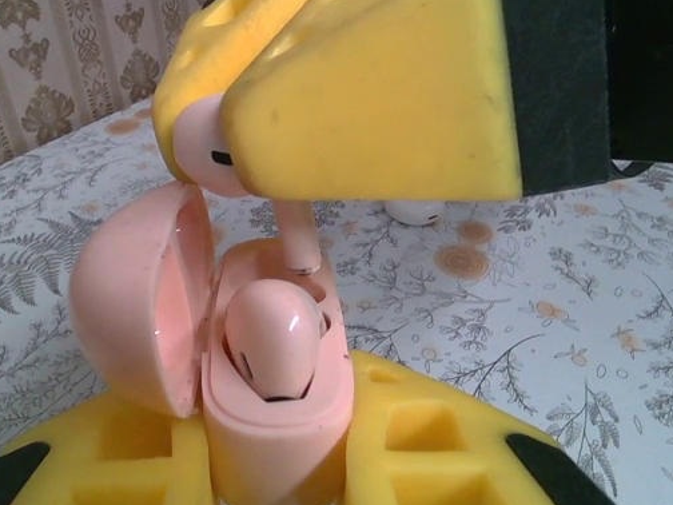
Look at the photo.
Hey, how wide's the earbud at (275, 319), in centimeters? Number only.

1.2

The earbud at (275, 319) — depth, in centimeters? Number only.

6.5

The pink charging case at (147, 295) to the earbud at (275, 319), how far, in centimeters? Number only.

1.6

